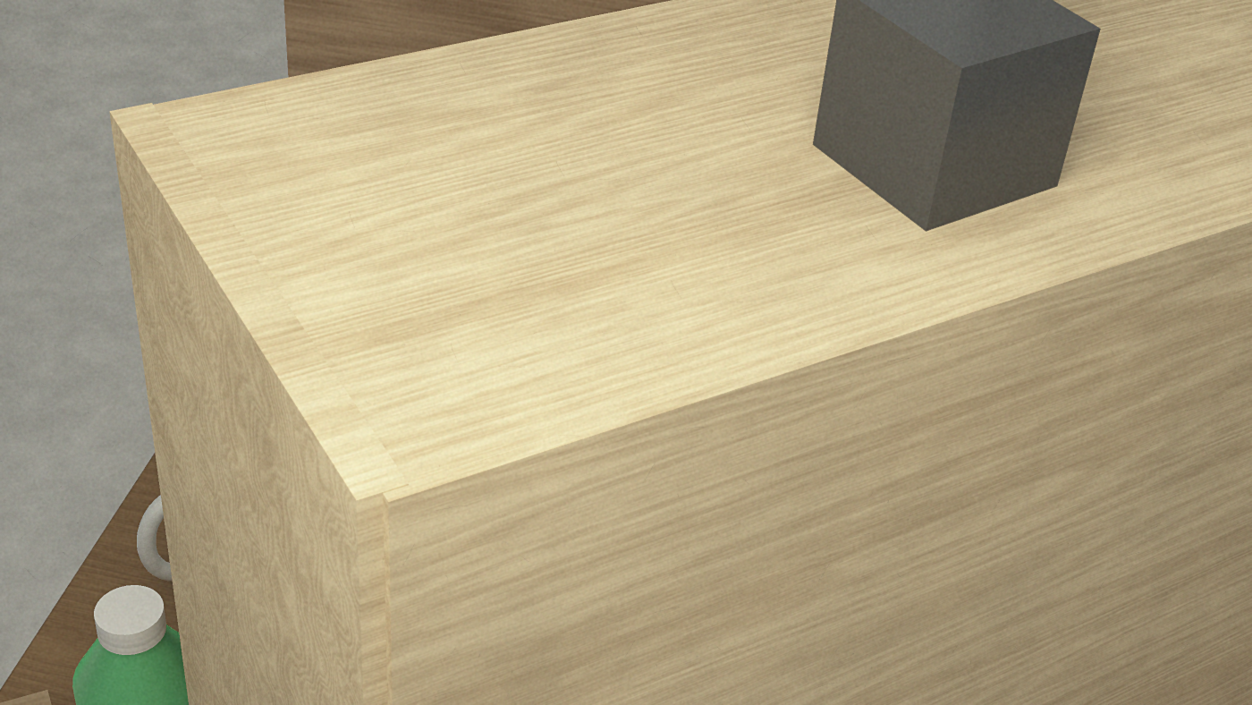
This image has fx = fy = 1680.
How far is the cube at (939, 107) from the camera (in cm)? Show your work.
Real size ~ 8.3 cm
Edge pixels: (821, 88), (1072, 129)
Size in the image = sqrt((1072 - 821)**2 + (129 - 88)**2) = 254 px
Distance from the camera = focal length * real size / size in the image = 1680 * 8.3 / 254 = 54.9 cm
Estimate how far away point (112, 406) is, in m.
2.097
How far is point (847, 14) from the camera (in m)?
0.544
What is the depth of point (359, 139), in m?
0.562
